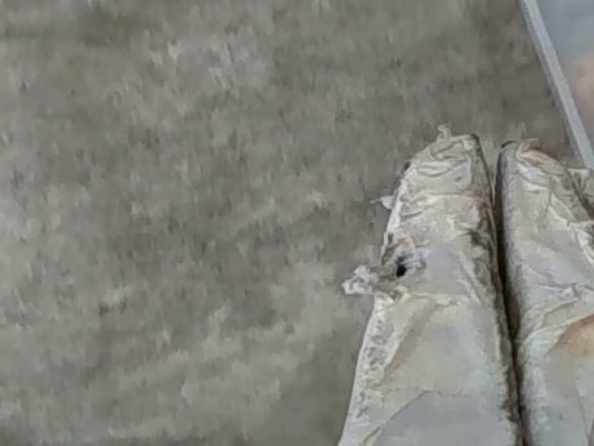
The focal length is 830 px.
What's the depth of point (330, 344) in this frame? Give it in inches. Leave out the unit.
26.0

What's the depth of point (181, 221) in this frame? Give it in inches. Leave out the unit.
28.3

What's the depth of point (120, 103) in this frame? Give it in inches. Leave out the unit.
29.9

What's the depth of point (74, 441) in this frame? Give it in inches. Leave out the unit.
27.1

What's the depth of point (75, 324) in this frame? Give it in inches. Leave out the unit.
28.1

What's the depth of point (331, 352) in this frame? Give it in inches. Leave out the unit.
26.0

